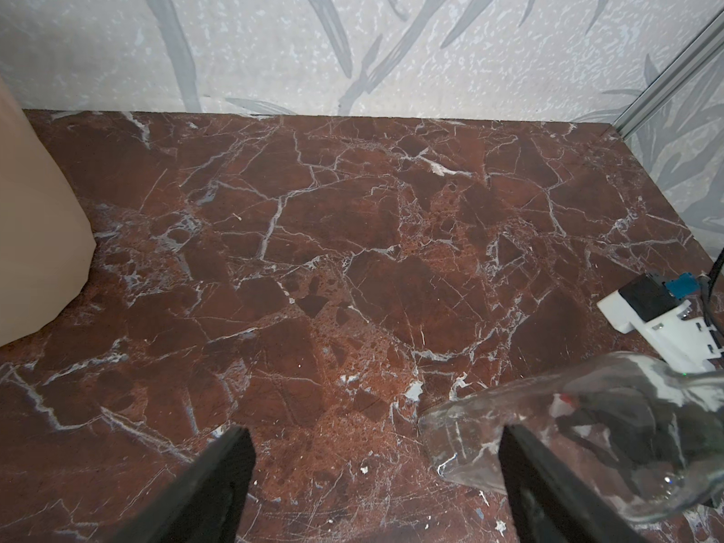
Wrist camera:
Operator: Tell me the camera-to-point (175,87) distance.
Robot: Approx. 39.1 centimetres
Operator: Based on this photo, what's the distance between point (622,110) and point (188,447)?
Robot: Approx. 89.0 centimetres
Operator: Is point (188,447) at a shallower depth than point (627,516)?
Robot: No
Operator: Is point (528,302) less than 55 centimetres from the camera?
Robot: Yes
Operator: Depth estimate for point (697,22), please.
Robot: Approx. 47.5 centimetres
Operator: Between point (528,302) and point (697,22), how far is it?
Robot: Approx. 55.8 centimetres
